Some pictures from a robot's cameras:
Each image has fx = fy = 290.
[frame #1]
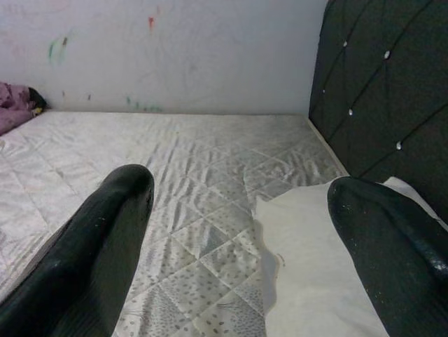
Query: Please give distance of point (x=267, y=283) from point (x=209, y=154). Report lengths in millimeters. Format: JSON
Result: {"answer_mm": 592}
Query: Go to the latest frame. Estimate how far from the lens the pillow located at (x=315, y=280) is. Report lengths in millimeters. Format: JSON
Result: {"answer_mm": 373}
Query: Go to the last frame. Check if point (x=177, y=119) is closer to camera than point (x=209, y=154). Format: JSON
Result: {"answer": false}
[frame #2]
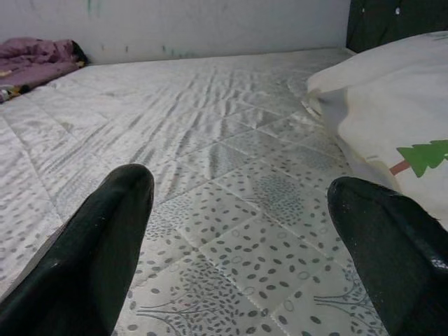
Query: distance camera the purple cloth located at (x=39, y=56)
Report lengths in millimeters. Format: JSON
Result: {"answer_mm": 1341}
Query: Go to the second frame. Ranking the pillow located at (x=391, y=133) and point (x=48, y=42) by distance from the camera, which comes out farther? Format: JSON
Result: {"answer": "point (x=48, y=42)"}
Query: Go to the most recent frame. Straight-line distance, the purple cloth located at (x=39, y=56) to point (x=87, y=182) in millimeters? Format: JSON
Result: {"answer_mm": 1240}
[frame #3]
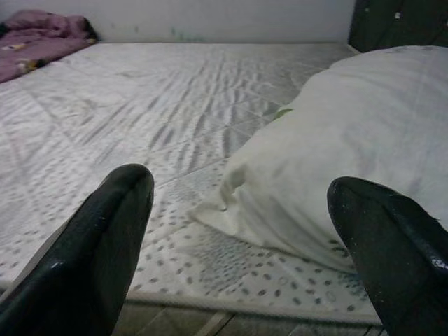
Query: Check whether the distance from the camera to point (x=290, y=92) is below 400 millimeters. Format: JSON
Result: {"answer": false}
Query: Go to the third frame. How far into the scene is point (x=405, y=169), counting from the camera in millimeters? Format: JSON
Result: {"answer_mm": 252}
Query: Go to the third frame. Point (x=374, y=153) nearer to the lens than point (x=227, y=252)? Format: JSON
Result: {"answer": true}
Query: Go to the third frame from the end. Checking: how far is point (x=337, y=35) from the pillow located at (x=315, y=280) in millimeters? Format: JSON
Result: {"answer_mm": 891}
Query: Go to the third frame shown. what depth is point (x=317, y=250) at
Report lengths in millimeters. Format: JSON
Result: {"answer_mm": 304}
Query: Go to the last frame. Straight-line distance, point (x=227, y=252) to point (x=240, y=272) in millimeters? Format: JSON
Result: {"answer_mm": 32}
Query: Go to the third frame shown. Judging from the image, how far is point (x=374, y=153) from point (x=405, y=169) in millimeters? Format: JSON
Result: {"answer_mm": 31}
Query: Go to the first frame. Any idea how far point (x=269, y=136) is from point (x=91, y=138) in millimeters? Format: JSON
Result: {"answer_mm": 685}
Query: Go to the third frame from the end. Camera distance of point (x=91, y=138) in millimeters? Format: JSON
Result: {"answer_mm": 1079}
